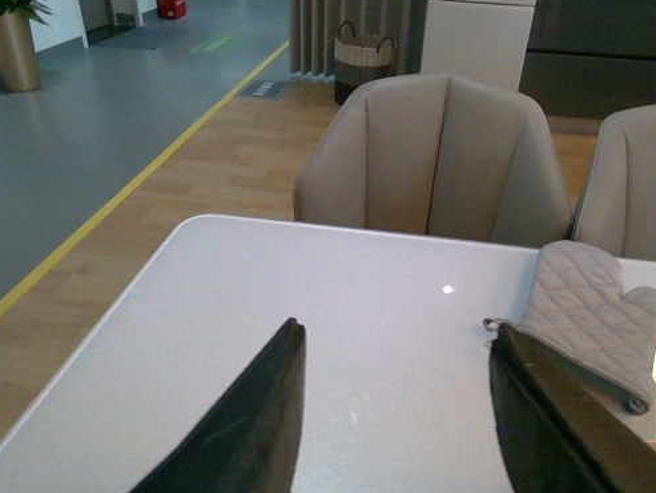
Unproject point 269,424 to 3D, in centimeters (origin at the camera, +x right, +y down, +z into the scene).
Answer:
(-0.8, 2.4, 7.4)

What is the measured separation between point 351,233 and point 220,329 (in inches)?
10.92

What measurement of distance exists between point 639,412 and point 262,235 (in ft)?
1.738

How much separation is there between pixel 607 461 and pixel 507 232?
0.851 meters

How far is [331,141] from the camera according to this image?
2.840 feet

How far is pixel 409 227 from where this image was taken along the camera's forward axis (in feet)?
3.024

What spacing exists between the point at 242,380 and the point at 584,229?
0.831 metres

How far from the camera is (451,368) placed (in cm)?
56.7

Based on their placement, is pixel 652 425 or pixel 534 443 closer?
pixel 534 443

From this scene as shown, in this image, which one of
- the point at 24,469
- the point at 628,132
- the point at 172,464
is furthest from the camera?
the point at 628,132

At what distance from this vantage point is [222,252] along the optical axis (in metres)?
0.761

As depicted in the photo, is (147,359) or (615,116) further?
(615,116)

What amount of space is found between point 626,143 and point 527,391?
872 mm

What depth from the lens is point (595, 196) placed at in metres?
0.812

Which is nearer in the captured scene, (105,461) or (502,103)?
(105,461)

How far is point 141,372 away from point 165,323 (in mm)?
78

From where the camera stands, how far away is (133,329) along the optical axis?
0.623 metres

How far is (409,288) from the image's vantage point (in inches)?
27.16

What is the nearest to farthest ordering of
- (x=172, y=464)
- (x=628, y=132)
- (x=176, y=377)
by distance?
(x=172, y=464), (x=176, y=377), (x=628, y=132)

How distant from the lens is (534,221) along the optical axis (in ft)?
2.750

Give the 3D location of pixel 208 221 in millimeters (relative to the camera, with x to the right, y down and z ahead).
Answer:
(-187, -39, 836)

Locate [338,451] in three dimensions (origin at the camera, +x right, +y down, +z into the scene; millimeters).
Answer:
(10, 182, 480)

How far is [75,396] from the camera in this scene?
54.0 cm
